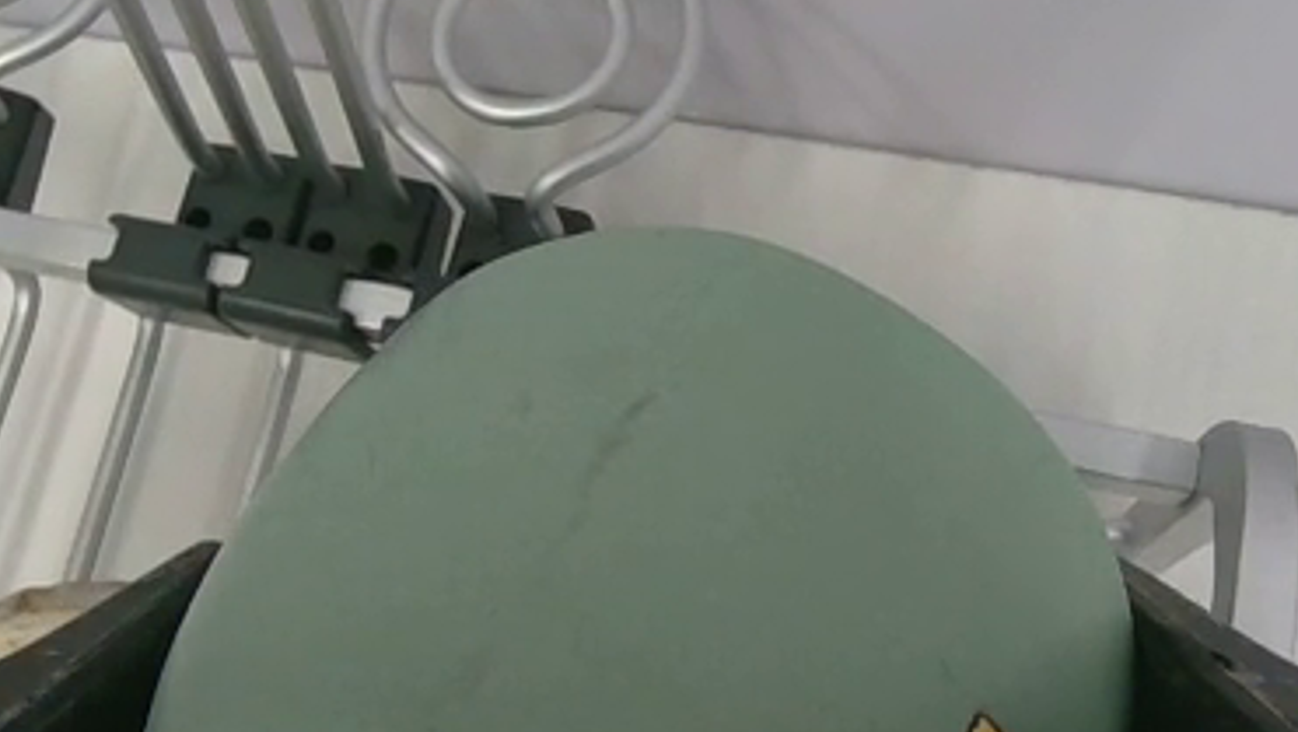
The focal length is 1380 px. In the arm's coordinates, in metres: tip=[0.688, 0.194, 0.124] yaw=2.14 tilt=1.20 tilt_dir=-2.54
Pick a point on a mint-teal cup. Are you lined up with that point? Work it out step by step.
Mint-teal cup: pixel (659, 590)
Going straight down, the gripper lands at: (658, 575)
Offset right in the picture: about 0.006 m
Offset up in the picture: about -0.012 m
Picture right, in the arm's axes = (cos(yaw), sin(yaw)) = (cos(2.14), sin(2.14)) = (-0.539, 0.842)
Picture up, in the arm's axes = (-sin(yaw), cos(yaw)) = (-0.842, -0.539)
Move = offset right * picture right + offset up * picture up = 0.006 * (-0.539, 0.842) + (-0.012) * (-0.842, -0.539) = (0.007, 0.012) m
Target = tip + move = (0.688, 0.194) + (0.007, 0.012) = (0.695, 0.206) m
Length of the move = sqrt(0.007^2 + 0.012^2) = 0.014 m
Lined up (within 0.02 m)? 0.014 < 0.02, so yes
